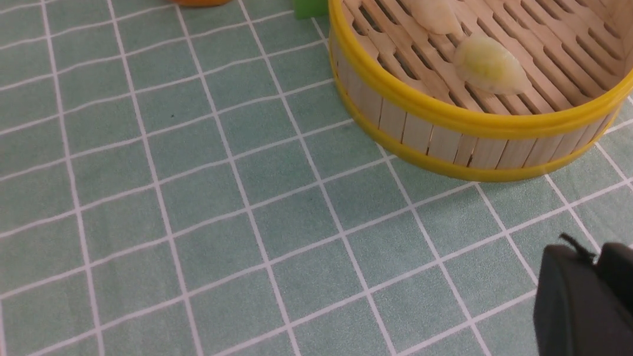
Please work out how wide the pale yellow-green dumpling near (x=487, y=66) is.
roughly 3.1 cm

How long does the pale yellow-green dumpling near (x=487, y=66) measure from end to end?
roughly 5.7 cm

